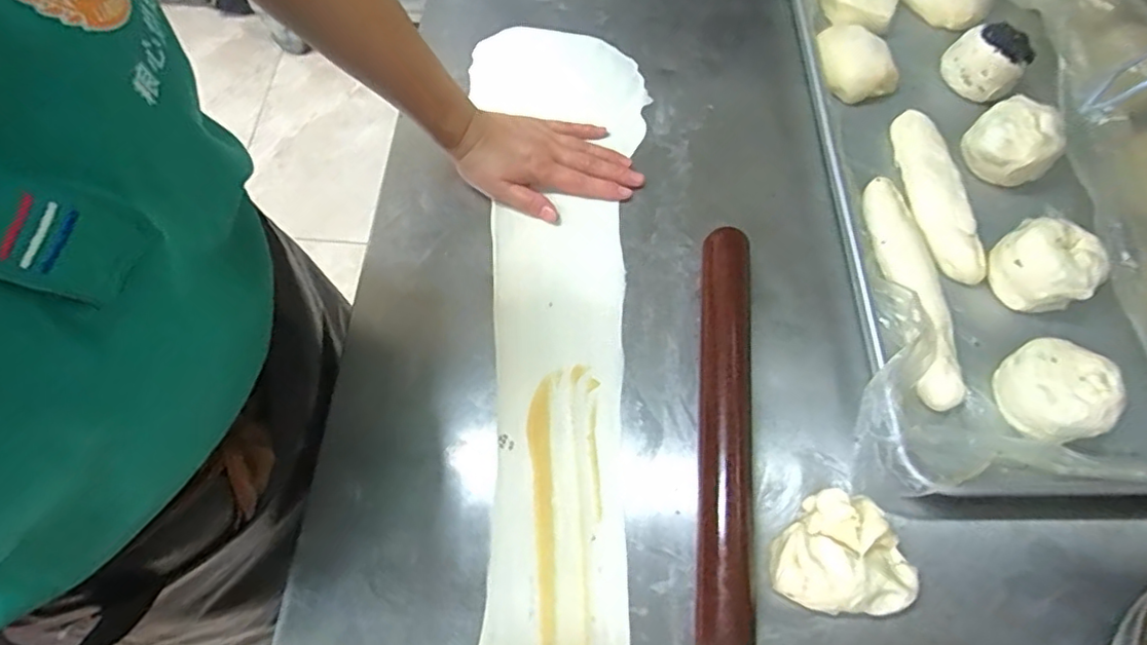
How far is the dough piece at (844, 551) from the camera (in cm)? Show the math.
Edges: (770, 570), (917, 570)
Real size ≈ 10.2 cm
Size in the image = 917 - 770 = 147 px
Focal length ≈ 630 px
Distance = focal length · real size / size in the image = 630 · 10.2 / 147 = 43.7 cm
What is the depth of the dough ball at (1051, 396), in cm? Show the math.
Edges: (991, 389), (1125, 389)
Real size ≈ 9.9 cm
Size in the image = 1125 - 991 = 134 px
Distance = focal length · real size / size in the image = 630 · 9.9 / 134 = 46.5 cm
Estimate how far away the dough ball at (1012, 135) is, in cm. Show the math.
Edges: (960, 140), (1065, 140)
Real size ≈ 9.4 cm
Size in the image = 1065 - 960 = 105 px
Distance = focal length · real size / size in the image = 630 · 9.4 / 105 = 56.4 cm
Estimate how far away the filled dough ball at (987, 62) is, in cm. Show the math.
Edges: (1012, 25), (959, 96)
Real size ≈ 8.6 cm
Size in the image = √((1012 - 959)² + (96 - 25)²) = 89 px
Distance = focal length · real size / size in the image = 630 · 8.6 / 89 = 60.9 cm
